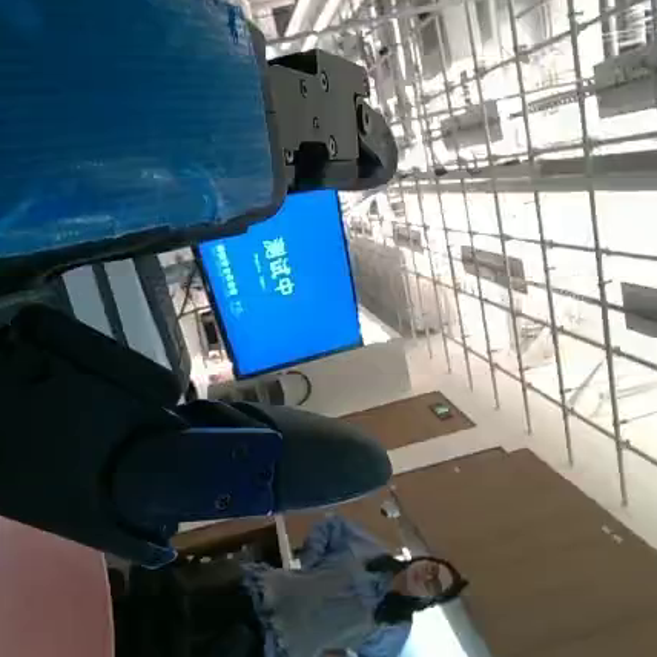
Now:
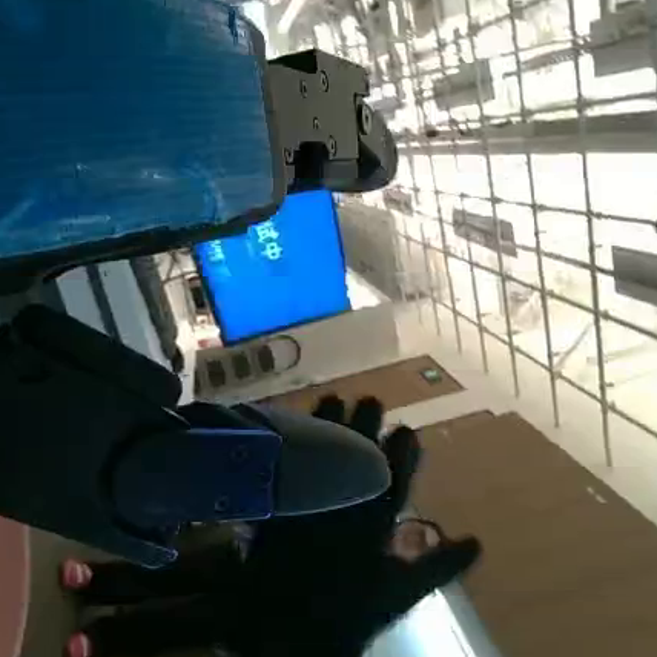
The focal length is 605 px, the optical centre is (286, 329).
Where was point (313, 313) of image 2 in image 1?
[325, 348]
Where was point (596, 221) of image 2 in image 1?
[605, 258]
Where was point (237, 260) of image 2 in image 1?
[250, 295]
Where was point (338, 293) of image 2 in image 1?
[350, 328]
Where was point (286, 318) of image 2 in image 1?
[297, 353]
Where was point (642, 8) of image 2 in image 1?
[644, 51]
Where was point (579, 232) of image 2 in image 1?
[588, 268]
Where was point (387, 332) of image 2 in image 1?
[398, 367]
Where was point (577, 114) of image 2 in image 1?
[584, 153]
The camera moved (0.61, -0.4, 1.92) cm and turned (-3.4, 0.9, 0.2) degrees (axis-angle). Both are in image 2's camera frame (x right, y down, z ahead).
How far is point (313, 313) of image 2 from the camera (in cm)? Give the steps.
Match in image 1: (325, 348)
Lens distortion: small
Without the rotation = (325, 348) rotated by (3.4, -0.9, -0.2) degrees = (315, 312)
Shift in x = 315 - 313 = 2 px, too small to triangulate
Depth by eye ≈ 152.2 cm
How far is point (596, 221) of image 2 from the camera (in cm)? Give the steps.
Match in image 1: (605, 258)
Lens distortion: small
Without the rotation = (605, 258) rotated by (3.4, -0.9, -0.2) degrees = (595, 221)
Shift in x = 595 - 596 = -1 px, too small to triangulate
Depth by eye ≈ 340.9 cm
